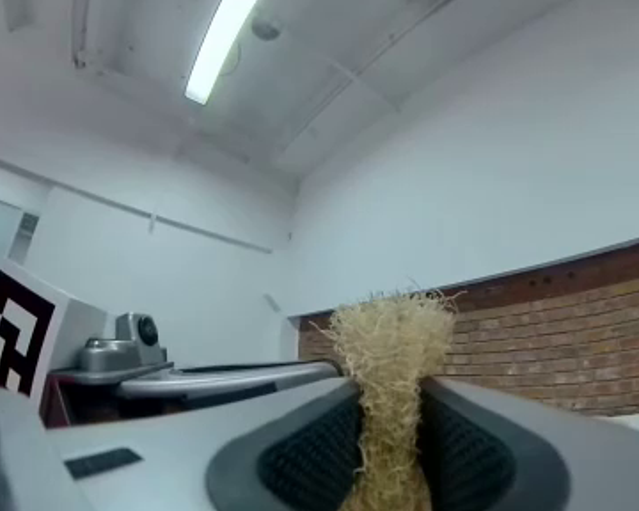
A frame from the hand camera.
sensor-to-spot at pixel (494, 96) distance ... 1.32 meters.
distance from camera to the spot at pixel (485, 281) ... 1.29 meters.
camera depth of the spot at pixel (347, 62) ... 2.01 meters.
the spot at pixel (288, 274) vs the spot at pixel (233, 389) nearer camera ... The spot at pixel (233, 389).
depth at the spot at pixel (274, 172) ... 3.45 meters.
